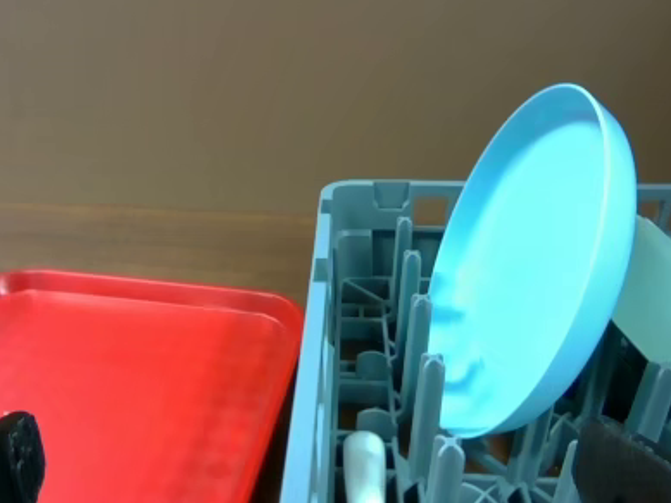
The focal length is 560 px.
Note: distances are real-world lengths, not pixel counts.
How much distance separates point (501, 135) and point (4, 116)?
1.863 ft

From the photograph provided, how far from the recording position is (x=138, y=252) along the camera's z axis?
1.818 ft

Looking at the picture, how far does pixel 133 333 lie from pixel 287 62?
1.017 ft

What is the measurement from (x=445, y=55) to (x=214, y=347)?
1.160 feet

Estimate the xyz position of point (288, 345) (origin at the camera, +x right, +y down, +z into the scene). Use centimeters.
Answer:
(-3.5, 7.0, 42.0)

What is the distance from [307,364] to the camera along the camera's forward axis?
248mm

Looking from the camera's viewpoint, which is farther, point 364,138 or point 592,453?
point 364,138

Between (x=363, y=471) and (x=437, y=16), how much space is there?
42.5 centimetres

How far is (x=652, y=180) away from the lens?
578 millimetres

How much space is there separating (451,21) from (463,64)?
42 millimetres

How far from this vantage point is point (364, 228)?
464 mm

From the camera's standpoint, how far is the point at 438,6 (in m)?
0.528

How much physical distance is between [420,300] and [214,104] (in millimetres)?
379

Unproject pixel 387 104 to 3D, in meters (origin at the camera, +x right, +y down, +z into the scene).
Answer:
(0.052, -0.152, 0.574)

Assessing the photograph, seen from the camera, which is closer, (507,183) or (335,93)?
(507,183)

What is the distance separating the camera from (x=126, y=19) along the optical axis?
1.851 ft

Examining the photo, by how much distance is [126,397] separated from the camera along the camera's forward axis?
0.368m

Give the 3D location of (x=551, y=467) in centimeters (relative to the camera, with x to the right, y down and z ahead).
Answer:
(12.0, 12.1, 32.2)

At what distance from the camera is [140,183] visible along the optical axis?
0.643 metres

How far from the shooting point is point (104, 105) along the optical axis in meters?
0.607

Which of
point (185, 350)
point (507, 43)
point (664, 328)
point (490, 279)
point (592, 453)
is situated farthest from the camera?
point (507, 43)

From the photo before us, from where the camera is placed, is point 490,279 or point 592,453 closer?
point 592,453

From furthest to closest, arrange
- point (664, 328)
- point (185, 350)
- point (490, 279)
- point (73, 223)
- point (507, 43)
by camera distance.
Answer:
point (73, 223)
point (507, 43)
point (185, 350)
point (490, 279)
point (664, 328)
